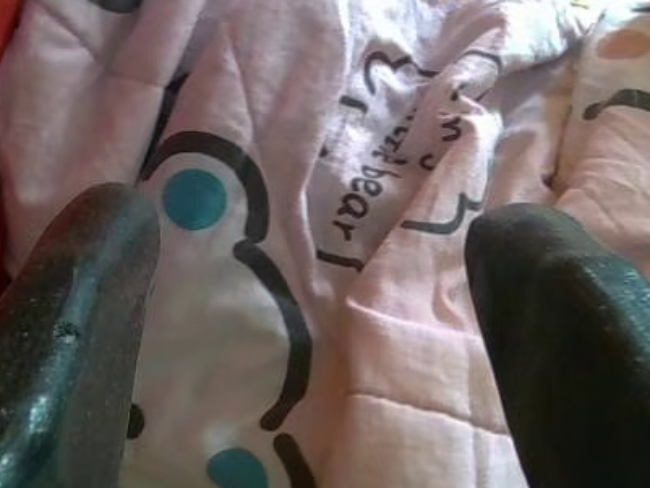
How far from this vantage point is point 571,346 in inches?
2.96

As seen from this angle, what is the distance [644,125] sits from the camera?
0.29 metres

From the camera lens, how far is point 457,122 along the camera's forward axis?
300 millimetres

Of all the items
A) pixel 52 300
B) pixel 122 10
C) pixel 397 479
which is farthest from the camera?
pixel 122 10

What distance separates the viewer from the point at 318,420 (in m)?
0.28

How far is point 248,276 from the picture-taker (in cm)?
28.3

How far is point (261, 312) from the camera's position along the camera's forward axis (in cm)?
28.5

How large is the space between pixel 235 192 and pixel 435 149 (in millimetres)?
92

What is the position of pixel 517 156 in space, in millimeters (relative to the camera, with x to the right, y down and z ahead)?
(88, -41, 309)

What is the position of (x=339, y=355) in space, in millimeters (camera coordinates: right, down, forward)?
(5, 45, 274)

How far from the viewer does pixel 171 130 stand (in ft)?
0.91

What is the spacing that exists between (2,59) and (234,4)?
0.10 m

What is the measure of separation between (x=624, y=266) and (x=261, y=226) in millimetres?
213

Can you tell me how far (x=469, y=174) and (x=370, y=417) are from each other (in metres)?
0.12

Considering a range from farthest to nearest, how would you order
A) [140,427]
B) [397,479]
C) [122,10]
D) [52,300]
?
[140,427]
[122,10]
[397,479]
[52,300]

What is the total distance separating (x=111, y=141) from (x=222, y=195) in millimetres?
53

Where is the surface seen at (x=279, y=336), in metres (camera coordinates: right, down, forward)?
(-0.020, 0.039, 0.285)

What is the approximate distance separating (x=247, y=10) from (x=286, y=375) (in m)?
0.16

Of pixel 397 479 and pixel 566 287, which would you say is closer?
pixel 566 287

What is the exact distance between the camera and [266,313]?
0.28 meters

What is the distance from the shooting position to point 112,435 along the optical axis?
7.6 centimetres

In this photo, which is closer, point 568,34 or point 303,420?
point 303,420

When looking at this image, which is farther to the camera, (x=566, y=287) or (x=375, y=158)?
(x=375, y=158)
